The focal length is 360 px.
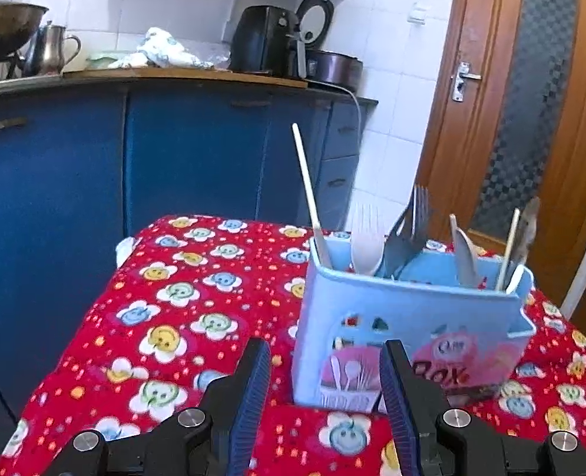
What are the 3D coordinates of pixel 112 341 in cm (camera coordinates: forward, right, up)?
(27.5, -15.6, -8.6)

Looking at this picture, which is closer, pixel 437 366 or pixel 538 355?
pixel 437 366

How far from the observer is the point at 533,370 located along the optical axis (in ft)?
1.022

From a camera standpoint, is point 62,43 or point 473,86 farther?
point 473,86

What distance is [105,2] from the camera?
85.1cm

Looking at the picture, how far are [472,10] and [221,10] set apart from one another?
104.9cm

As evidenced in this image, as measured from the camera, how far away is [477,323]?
0.222 metres

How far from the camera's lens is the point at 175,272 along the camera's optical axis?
14.93 inches

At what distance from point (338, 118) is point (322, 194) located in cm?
31.7

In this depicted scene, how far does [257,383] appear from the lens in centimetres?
10.8

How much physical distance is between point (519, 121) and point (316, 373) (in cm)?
149.0

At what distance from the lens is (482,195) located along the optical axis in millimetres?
1428

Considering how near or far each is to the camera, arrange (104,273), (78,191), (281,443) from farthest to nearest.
(104,273)
(78,191)
(281,443)

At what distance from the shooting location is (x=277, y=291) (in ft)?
1.237

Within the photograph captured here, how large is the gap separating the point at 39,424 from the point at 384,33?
1758mm

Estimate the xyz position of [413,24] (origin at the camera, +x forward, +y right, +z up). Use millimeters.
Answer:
(1368, 515, 970)

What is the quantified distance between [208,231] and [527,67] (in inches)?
57.15

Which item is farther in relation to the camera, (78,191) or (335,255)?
(78,191)

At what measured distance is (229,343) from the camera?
0.299 meters

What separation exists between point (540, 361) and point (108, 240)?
74.8 centimetres

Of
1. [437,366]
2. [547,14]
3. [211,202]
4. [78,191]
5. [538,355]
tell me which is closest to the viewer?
[437,366]

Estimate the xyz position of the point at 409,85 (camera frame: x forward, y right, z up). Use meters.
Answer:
(1.470, 0.504, 0.692)

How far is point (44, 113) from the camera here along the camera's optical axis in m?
0.459
